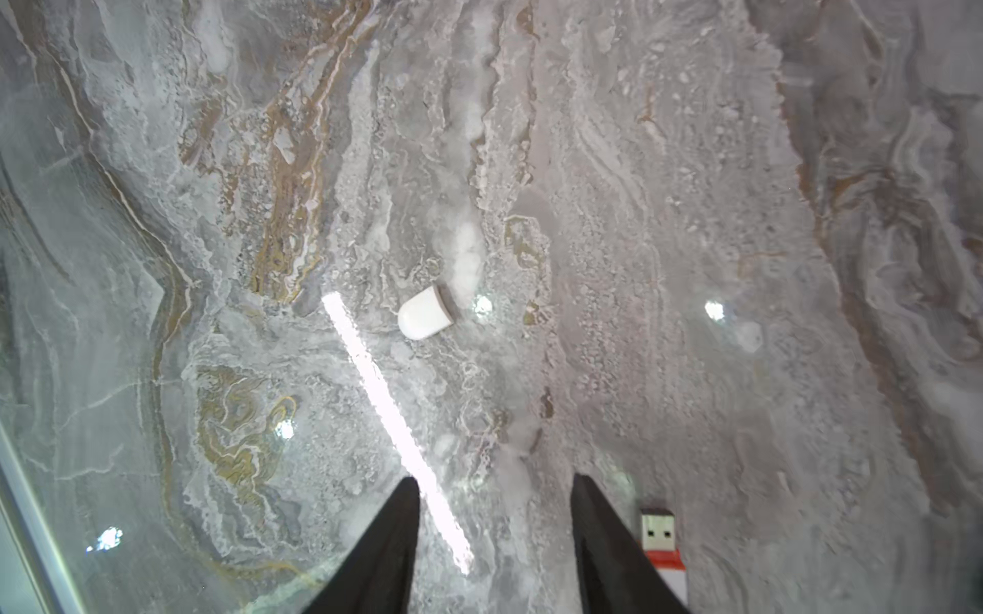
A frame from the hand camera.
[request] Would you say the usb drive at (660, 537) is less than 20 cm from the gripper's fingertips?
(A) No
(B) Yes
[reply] (B)
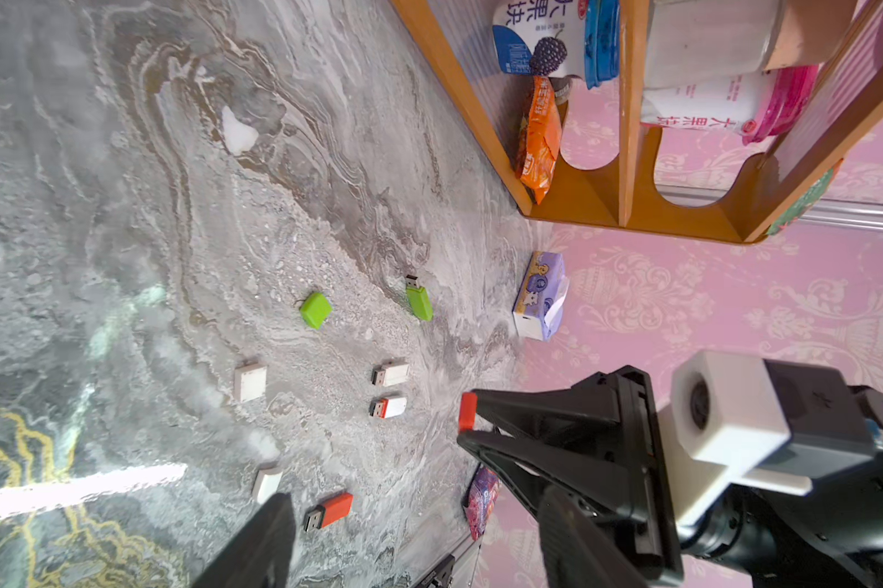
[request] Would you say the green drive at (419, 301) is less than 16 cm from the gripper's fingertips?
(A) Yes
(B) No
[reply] (B)
